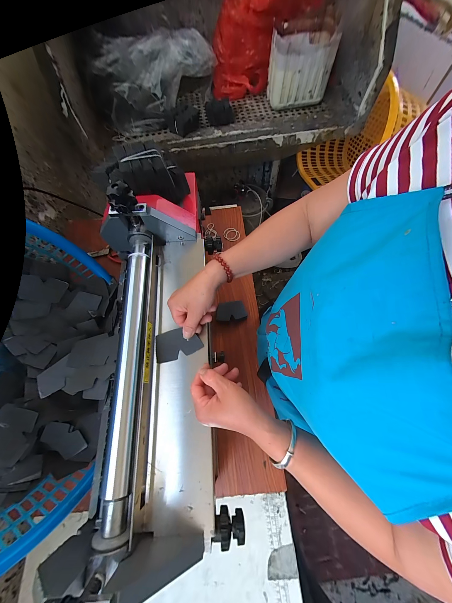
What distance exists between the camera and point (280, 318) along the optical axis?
318 millimetres

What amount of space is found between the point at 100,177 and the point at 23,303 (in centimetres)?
31.8

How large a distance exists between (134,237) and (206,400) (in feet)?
1.122

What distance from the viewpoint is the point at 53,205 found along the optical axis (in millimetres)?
729

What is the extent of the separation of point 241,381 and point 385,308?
15.37 inches

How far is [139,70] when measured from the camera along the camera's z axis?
27.48 inches

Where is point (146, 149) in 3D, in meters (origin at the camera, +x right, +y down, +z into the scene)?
(-0.158, -0.302, 0.420)

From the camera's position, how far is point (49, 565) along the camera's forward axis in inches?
10.04

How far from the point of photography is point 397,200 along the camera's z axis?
0.172 meters

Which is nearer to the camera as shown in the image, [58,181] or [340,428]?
[340,428]

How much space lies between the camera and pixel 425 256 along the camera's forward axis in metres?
0.145

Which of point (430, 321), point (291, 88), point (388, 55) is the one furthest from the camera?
point (291, 88)

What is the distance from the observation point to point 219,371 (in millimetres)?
344

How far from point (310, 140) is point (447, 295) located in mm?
864

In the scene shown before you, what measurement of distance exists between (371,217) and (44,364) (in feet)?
1.965

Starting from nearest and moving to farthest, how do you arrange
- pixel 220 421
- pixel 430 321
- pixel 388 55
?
pixel 430 321 < pixel 220 421 < pixel 388 55

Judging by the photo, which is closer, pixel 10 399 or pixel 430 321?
pixel 430 321

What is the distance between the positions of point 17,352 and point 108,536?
1.197 feet

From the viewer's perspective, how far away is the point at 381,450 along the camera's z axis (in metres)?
0.153

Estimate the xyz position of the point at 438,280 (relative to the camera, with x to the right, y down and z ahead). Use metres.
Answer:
(0.140, -0.014, 0.139)

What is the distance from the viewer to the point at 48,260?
46.7 cm

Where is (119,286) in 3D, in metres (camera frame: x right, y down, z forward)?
(-0.252, -0.034, 0.497)

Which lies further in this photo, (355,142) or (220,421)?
(355,142)
